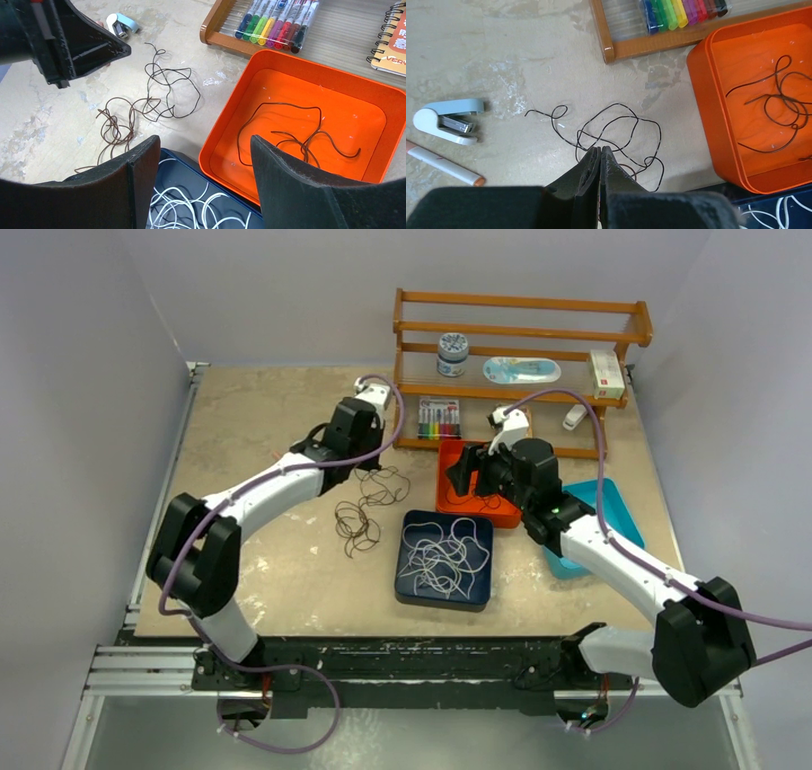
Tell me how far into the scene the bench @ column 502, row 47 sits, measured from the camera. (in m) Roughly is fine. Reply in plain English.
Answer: The z-distance from the camera to the bench @ column 502, row 47 is 0.26 m.
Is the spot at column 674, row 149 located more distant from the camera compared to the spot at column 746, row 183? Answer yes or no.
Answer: Yes.
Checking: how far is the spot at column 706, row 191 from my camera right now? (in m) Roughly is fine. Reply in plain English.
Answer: The spot at column 706, row 191 is at a depth of 0.26 m.
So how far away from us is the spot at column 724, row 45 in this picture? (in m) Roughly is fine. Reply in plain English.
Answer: Judging by eye, the spot at column 724, row 45 is 0.27 m from the camera.
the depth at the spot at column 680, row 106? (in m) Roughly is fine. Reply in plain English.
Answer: The camera is separated from the spot at column 680, row 106 by 0.27 m.
